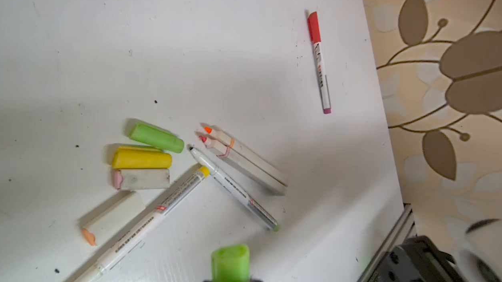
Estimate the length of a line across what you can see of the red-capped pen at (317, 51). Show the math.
Physical size ≈ 14.1 cm
Endpoints: (311, 13), (327, 113)
Size in the image = sqrt((327 - 311)^2 + (113 - 13)^2) = 101 px
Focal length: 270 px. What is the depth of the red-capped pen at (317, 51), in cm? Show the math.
Distance = focal length * physical size / size in the image = 270 * 14.1 / 101 = 37.7 cm
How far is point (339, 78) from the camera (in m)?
0.458
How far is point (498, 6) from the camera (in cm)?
50.7
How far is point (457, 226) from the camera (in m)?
0.604
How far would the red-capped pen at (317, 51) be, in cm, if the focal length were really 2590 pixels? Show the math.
Distance = focal length * physical size / size in the image = 2590 * 14.1 / 101 = 361.6 cm
